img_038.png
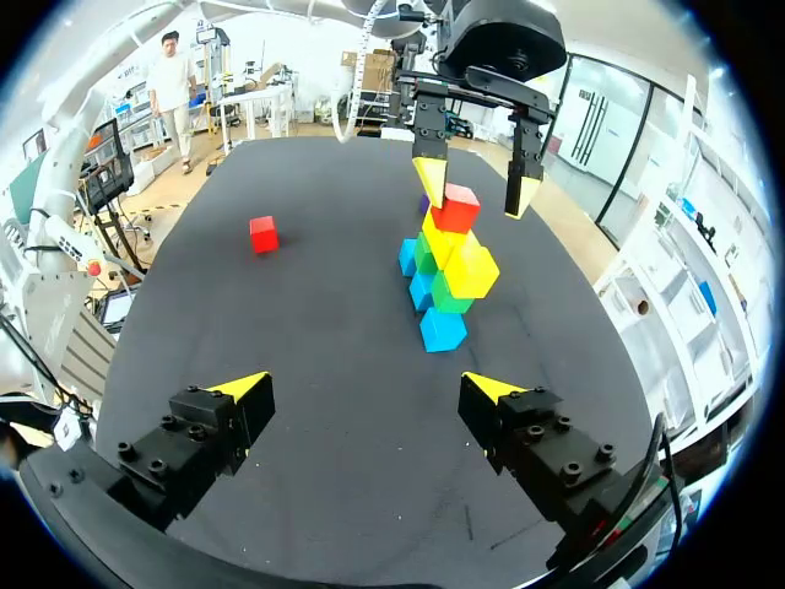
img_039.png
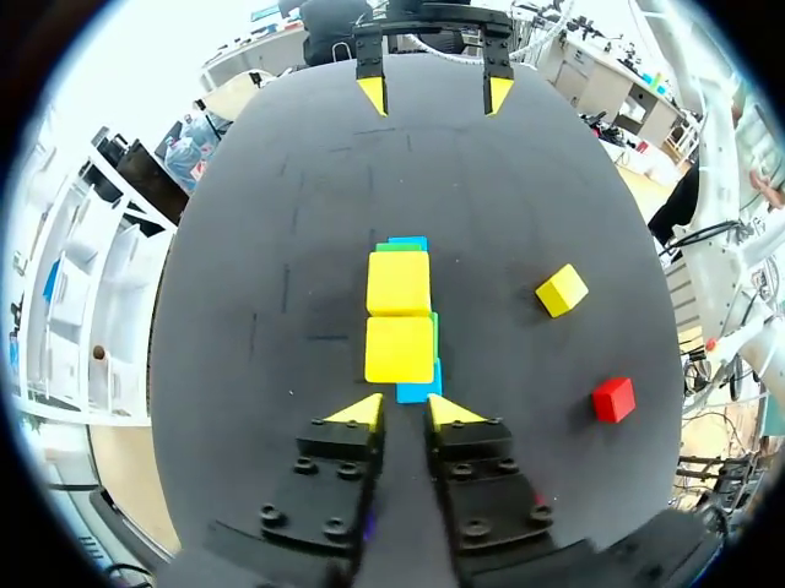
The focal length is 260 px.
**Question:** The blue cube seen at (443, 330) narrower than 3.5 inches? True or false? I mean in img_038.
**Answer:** true

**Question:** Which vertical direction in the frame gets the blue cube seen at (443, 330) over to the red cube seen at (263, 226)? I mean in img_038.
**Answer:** up

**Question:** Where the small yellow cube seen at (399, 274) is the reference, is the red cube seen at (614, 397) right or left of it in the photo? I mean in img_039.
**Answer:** right

